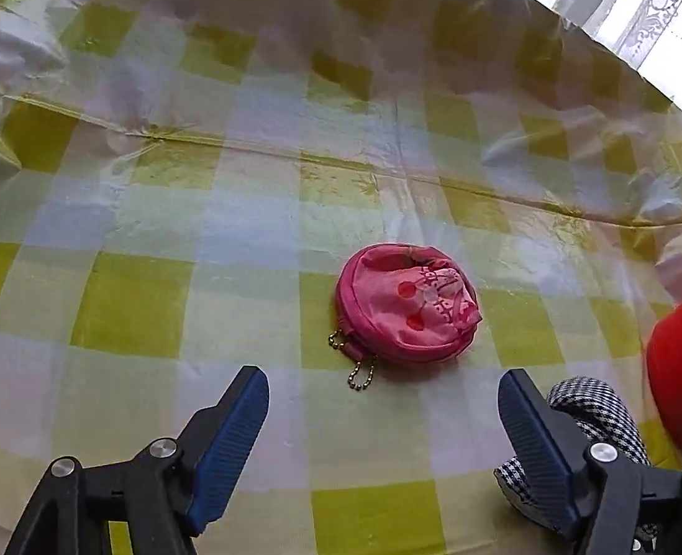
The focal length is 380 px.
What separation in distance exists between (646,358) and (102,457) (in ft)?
1.218

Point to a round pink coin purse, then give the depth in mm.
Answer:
(409, 302), 184 mm

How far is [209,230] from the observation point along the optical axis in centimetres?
20.7

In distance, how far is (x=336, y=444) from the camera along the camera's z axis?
0.157 meters

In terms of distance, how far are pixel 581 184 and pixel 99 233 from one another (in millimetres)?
430

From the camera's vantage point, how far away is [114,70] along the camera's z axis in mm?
227

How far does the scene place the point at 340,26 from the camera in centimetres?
30.2

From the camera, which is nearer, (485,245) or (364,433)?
(364,433)

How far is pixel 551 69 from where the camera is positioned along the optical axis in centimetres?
34.8

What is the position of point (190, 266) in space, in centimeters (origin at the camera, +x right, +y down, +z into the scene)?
(-7.9, -0.6, 19.1)

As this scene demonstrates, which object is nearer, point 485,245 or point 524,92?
point 485,245

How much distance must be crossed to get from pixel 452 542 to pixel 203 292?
168mm

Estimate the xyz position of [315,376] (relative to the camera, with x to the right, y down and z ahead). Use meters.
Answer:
(-0.012, 0.046, 0.174)

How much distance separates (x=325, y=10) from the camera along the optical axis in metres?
0.293

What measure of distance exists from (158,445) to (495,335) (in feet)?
0.639

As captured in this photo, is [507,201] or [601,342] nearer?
[601,342]

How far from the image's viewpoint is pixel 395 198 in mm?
267

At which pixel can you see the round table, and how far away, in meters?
(140, 191), 0.209 meters

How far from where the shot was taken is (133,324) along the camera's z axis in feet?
0.536
